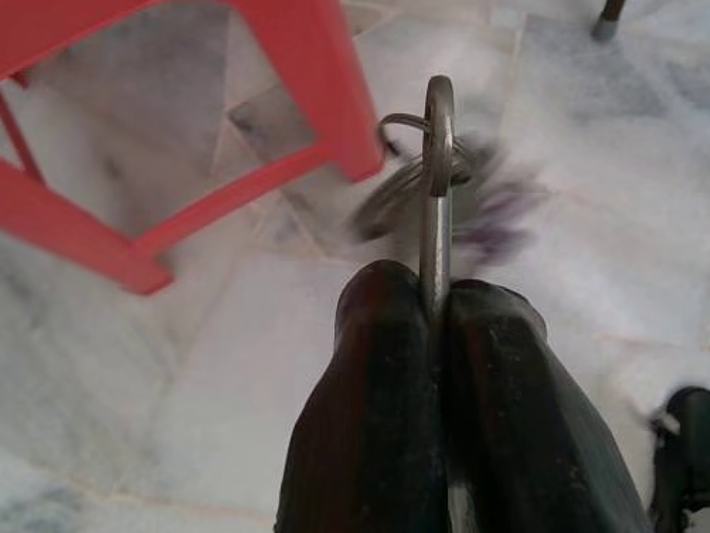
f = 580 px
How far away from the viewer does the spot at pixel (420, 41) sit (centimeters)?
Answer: 68.7 cm
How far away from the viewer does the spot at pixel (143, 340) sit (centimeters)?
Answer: 66.4 cm
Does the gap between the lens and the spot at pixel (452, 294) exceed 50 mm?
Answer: yes
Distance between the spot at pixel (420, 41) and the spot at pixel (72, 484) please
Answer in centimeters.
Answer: 64.4 cm
